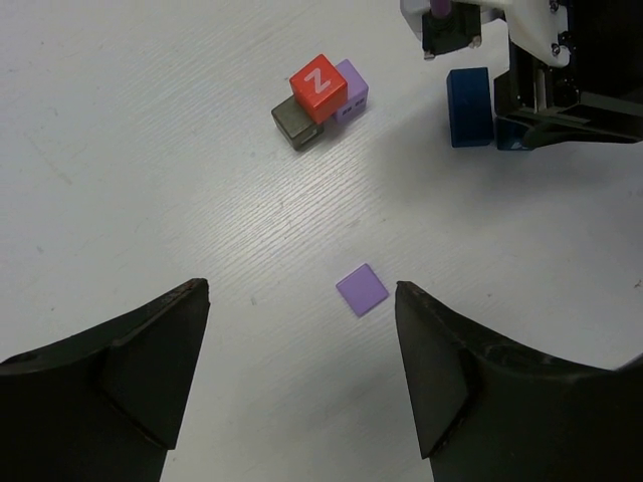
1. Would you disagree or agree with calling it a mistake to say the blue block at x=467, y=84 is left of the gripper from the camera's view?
agree
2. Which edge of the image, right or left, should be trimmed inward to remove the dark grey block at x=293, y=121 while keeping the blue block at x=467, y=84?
left
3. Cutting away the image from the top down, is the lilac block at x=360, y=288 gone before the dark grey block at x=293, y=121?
no
